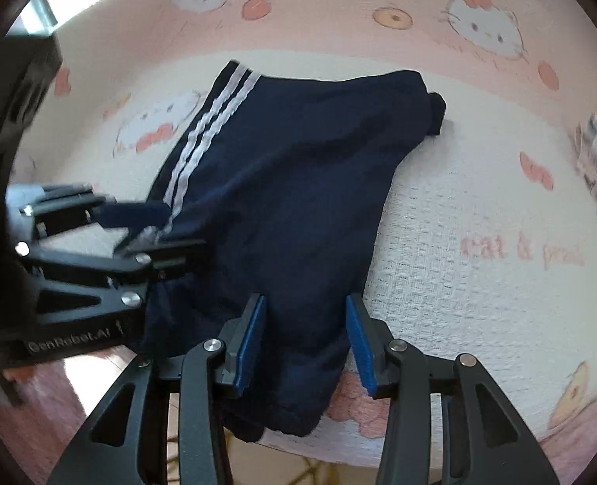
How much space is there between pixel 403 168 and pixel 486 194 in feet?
0.250

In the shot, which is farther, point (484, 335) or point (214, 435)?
point (484, 335)

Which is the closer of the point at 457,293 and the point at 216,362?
the point at 216,362

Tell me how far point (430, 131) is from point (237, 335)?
0.213 metres

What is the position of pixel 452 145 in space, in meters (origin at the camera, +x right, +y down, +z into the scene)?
(0.136, -0.086, 0.169)

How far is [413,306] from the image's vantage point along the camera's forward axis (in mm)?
140

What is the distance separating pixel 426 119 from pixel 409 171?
0.059 metres

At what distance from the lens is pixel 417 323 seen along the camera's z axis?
136 millimetres

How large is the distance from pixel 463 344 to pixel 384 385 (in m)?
0.092

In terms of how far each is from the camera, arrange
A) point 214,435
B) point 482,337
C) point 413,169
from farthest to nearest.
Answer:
point 413,169 → point 482,337 → point 214,435

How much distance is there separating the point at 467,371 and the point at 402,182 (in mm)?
137

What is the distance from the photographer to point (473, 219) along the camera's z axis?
14.5cm

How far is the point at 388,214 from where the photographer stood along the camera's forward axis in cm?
15.8

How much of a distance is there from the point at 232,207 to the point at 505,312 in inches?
8.39

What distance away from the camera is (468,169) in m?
0.160

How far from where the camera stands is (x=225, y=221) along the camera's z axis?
166 millimetres

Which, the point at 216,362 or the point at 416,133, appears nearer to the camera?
the point at 216,362

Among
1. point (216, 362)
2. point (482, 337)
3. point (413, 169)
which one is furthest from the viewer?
point (413, 169)

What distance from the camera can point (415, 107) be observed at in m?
0.171

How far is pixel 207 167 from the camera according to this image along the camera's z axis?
0.180 meters

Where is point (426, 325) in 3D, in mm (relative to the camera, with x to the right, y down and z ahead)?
(83, 54, 134)

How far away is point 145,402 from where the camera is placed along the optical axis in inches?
2.01

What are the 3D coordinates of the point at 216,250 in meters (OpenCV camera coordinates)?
(-0.058, 0.005, 0.164)
